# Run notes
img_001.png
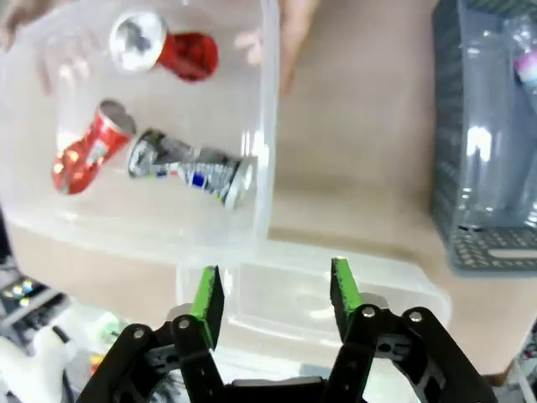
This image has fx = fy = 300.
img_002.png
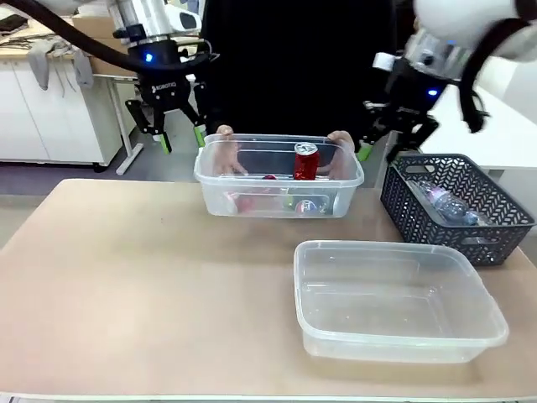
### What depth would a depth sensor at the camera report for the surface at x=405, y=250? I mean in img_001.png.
37.5 centimetres

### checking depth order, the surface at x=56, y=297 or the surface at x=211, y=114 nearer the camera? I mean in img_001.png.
the surface at x=211, y=114

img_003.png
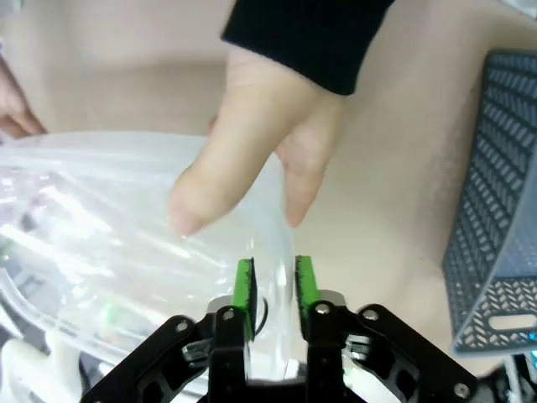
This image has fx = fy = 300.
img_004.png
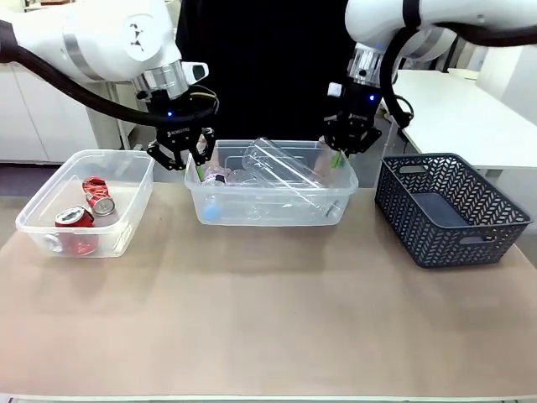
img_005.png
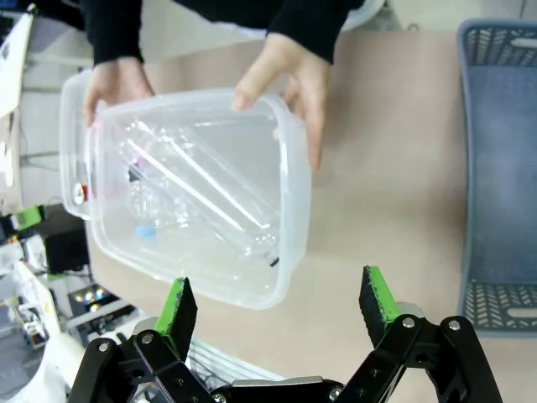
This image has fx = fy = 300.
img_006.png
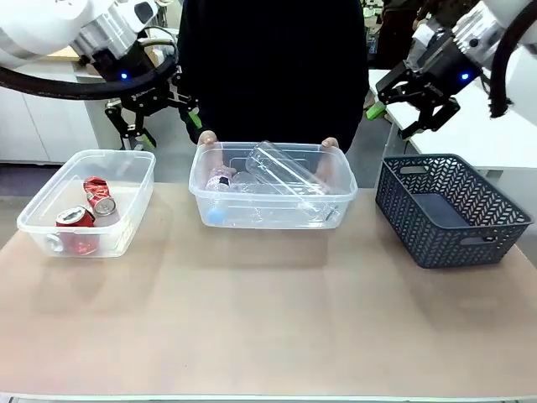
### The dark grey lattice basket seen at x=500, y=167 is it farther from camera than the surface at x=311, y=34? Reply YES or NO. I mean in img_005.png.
YES

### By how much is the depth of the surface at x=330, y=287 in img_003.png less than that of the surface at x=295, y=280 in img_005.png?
7.7 centimetres

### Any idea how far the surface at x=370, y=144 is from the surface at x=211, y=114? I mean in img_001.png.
20.1 centimetres

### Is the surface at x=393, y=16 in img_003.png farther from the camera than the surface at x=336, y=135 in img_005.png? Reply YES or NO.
NO

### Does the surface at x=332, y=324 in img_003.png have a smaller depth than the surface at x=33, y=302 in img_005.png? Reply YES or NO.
YES

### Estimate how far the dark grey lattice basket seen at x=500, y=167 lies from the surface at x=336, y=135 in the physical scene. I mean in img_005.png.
22.8 centimetres

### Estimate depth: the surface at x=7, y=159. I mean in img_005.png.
128.6 centimetres

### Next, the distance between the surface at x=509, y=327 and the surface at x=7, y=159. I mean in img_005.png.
210.6 centimetres

